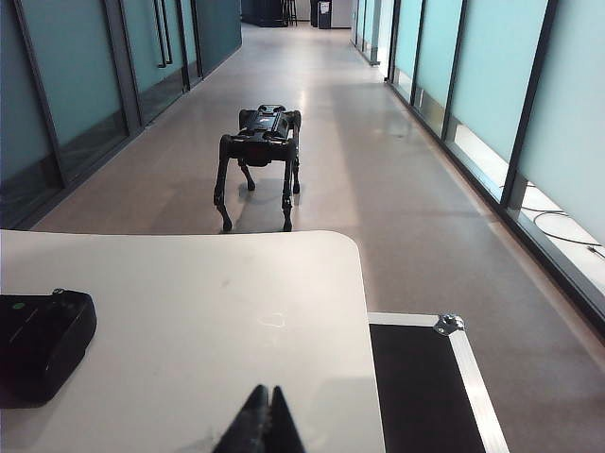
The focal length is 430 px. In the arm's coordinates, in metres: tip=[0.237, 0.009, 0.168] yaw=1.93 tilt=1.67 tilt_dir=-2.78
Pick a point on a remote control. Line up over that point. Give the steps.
Remote control: at (42, 342)
Going straight down, the gripper lands: below the image
Gap right in the image ~ -0.220 m
Gap up in the image ~ 0.212 m
Image right, in the arm's axes = (cos(yaw), sin(yaw)) = (cos(1.93), sin(1.93)) = (-0.352, 0.936)
Image up, in the arm's axes = (-sin(yaw), cos(yaw)) = (-0.936, -0.352)
Move = gap right * image right + gap up * image up = -0.220 * (-0.352, 0.936) + 0.212 * (-0.936, -0.352) = (-0.121, -0.281) m
Target = tip + move = (0.237, 0.009) + (-0.121, -0.281) = (0.116, -0.272) m
Distance to move = sqrt((-0.121)**2 + (-0.281)**2) = 0.306 m
Lined up to begin with (within 0.02 m)? 0.306 >= 0.02, so no
